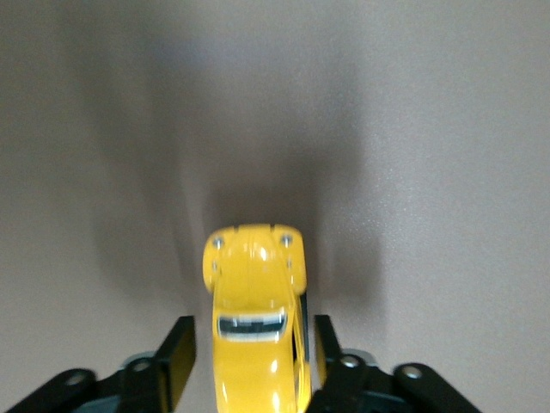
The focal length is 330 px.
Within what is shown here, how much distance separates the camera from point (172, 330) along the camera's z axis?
0.462ft

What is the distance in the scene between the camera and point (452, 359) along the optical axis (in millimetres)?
162

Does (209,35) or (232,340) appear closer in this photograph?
(232,340)

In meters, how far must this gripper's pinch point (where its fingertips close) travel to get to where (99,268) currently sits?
0.086

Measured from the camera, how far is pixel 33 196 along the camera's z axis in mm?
167

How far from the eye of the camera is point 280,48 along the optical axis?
0.150 meters

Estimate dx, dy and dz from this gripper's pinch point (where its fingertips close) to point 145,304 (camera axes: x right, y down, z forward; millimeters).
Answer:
(-57, -10, 6)

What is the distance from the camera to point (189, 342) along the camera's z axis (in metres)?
0.146

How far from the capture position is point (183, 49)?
15.3 centimetres

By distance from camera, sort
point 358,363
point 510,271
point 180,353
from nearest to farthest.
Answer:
point 358,363, point 180,353, point 510,271

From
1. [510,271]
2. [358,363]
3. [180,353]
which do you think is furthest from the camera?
[510,271]

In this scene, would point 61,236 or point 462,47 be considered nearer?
point 462,47

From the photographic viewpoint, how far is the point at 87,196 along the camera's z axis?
16.5cm

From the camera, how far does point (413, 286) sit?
0.522ft

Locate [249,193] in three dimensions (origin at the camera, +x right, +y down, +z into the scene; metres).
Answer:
(-0.013, -0.007, 0.160)

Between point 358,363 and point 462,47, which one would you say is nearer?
point 358,363

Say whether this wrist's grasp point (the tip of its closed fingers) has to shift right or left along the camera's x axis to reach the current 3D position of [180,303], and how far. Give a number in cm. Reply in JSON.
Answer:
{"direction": "left", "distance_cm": 3.8}

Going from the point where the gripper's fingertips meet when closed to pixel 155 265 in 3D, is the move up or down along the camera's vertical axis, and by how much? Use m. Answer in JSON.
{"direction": "up", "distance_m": 0.031}

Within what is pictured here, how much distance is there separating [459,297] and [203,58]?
0.165 metres

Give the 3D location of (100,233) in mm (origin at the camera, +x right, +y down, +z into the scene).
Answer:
(-89, 13, 167)

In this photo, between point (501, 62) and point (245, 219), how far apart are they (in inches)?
5.27

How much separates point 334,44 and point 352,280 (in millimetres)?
109

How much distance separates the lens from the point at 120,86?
6.18 inches

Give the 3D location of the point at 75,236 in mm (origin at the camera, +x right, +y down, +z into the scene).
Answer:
(-103, 14, 168)

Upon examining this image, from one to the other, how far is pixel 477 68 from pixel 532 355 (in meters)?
0.137

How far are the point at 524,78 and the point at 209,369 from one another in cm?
20.3

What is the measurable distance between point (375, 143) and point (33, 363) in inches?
8.40
